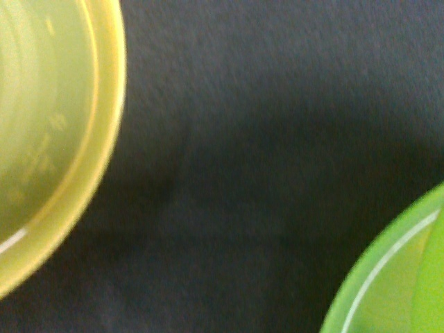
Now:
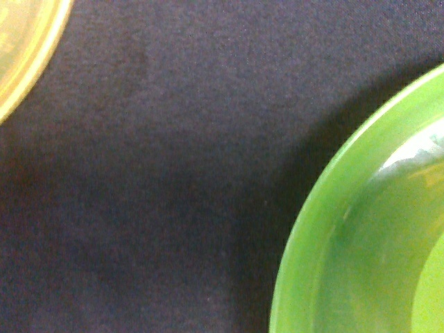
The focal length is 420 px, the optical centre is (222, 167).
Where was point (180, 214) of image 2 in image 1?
[215, 311]
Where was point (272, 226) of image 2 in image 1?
[300, 318]
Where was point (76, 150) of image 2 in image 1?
[118, 258]
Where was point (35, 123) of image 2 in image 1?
[79, 235]
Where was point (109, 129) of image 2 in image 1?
[147, 237]
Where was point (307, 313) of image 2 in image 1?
out of view
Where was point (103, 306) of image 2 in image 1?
out of view
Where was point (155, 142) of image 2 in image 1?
[188, 246]
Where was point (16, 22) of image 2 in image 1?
[59, 147]
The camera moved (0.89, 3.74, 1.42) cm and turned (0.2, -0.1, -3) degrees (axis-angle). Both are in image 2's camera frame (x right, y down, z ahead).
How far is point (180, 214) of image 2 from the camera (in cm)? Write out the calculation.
Same point in image 1: (215, 311)
Lens distortion: small
Without the rotation = (215, 311) rotated by (-0.2, 0.1, 3) degrees = (208, 312)
Parallax in y = 312 - 214 = 98 px
Pixels from centre = 312 - 167 = 145 px
Depth = (focal length * move down - pixels from centre * move ahead) / parallax = (420 * 3.74 - 145 * 1.42) / 98 = (1570.8 - 205.9) / 98 = 1364.9 / 98 = 13.9 cm
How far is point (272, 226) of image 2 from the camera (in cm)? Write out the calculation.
Same point in image 1: (300, 318)
Lens distortion: small
Without the rotation = (300, 318) rotated by (-0.2, 0.1, 3) degrees = (293, 324)
Parallax in y = 324 - 226 = 98 px
Pixels from centre = 324 - 167 = 157 px
Depth = (focal length * move down - pixels from centre * move ahead) / parallax = (420 * 3.74 - 157 * 1.42) / 98 = (1570.8 - 222.94) / 98 = 1347.86 / 98 = 13.8 cm
